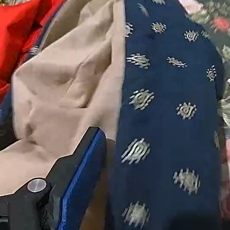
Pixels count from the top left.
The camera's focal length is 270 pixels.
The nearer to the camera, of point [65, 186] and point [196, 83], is point [65, 186].
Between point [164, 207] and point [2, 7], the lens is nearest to point [164, 207].
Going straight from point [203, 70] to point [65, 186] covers 10.6 cm.
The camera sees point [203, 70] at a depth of 14.9 cm.
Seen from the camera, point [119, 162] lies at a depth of 11.1 cm.
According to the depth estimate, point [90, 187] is 9.9 cm from the camera.
